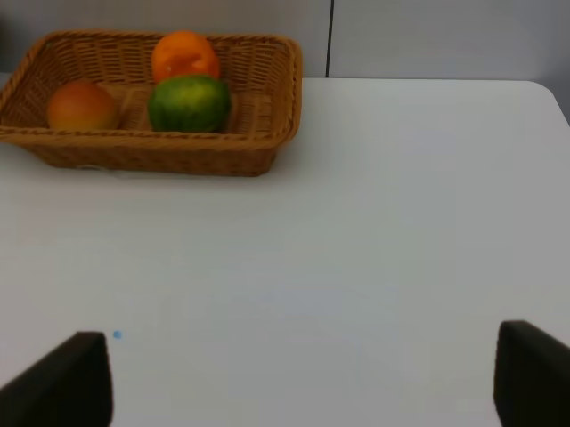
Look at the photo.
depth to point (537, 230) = 489 mm
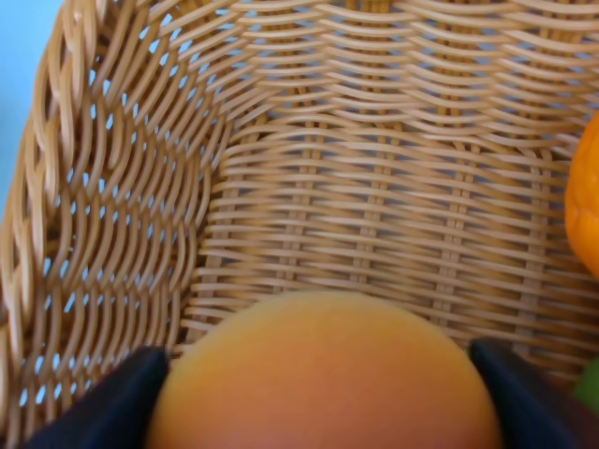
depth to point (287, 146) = 205 mm
